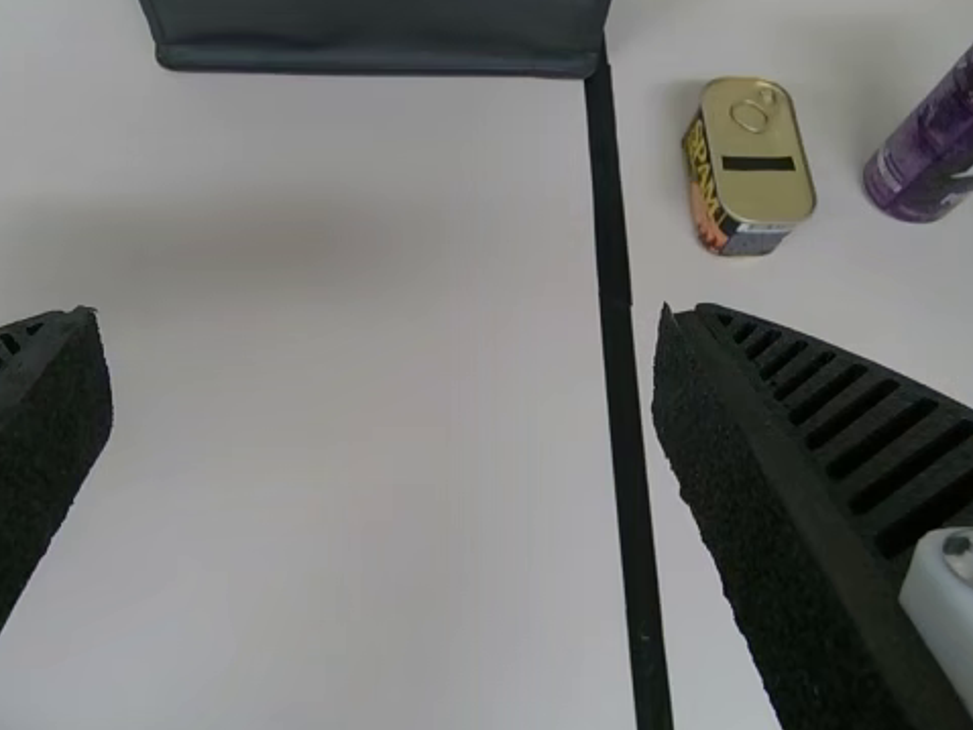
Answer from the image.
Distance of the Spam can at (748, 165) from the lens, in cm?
I'd say 46.4 cm.
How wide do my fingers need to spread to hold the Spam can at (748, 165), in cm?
About 6.4 cm, judging by the image.
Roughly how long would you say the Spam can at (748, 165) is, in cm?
Roughly 11.0 cm.
